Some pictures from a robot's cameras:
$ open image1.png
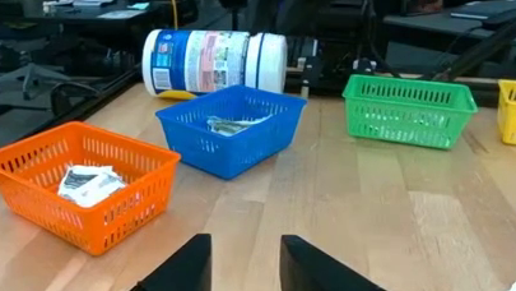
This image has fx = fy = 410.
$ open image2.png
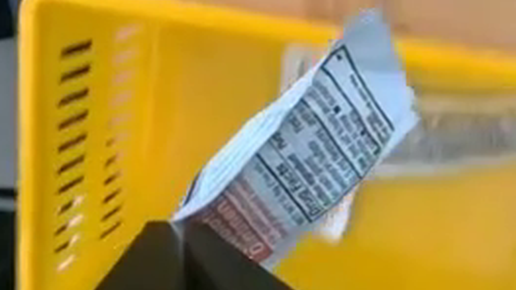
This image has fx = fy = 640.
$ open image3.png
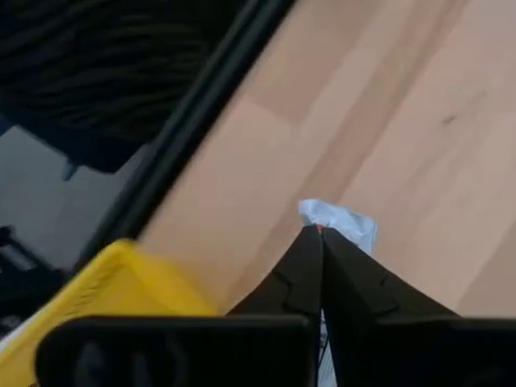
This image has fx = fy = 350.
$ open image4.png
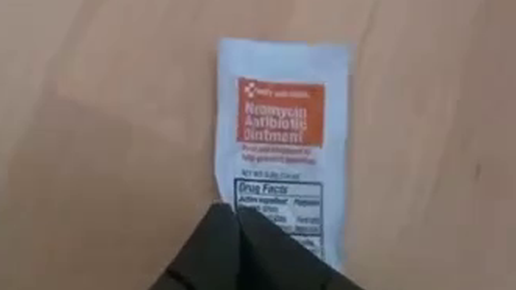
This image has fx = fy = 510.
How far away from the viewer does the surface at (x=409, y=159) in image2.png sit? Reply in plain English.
It's about 19.6 centimetres away.
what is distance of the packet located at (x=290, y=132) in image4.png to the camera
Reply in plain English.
12.2 centimetres, roughly.
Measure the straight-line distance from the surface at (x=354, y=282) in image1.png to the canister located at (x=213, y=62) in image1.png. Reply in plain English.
Somewhere around 57.0 centimetres.
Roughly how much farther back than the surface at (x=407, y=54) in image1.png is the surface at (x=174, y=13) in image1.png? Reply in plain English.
My estimate is 117.8 centimetres.
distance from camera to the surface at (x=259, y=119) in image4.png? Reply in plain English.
Roughly 12.1 centimetres from the viewpoint.
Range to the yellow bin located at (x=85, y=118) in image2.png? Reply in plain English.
Depth: 18.1 centimetres.
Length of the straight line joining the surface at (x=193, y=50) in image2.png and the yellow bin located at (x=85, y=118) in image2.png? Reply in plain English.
It comes to 4.3 centimetres.
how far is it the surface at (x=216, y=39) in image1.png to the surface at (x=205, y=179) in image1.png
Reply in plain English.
Best guess: 27.3 centimetres.
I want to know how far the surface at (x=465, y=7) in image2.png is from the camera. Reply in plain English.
Approximately 18.3 centimetres.
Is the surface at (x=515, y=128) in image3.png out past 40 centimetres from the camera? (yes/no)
no
